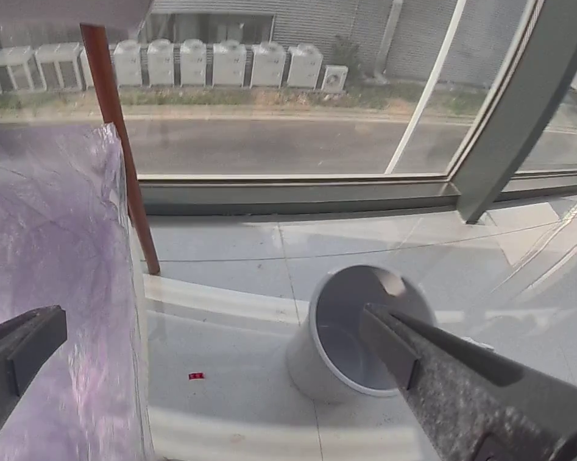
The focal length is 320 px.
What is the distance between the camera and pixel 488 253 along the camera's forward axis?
3.252 ft

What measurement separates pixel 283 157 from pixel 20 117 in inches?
27.08

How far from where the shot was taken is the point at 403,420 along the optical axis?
66.0 cm

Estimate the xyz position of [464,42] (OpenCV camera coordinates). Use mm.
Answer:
(457, -424, 672)

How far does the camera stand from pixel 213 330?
2.214 ft

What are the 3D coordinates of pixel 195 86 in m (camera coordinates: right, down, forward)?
(-0.190, -0.306, 0.613)

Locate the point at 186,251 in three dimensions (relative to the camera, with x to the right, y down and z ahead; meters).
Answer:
(-0.245, 0.056, 0.763)

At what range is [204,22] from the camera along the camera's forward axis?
0.50m

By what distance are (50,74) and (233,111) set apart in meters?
0.43

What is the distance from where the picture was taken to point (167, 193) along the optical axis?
2.596 ft

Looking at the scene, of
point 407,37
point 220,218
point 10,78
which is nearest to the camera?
point 10,78

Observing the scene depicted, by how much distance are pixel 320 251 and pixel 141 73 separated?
61.9 cm

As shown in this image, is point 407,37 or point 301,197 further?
point 301,197

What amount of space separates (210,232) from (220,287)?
0.15 meters

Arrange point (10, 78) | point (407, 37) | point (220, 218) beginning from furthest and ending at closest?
point (220, 218)
point (407, 37)
point (10, 78)

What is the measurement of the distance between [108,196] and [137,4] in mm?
188

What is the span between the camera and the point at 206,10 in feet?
1.57

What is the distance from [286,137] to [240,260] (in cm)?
33.0

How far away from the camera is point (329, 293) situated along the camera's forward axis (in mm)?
595

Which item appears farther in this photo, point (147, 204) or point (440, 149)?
point (440, 149)

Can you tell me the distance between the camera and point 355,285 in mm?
600

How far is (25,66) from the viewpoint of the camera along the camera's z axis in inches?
17.66
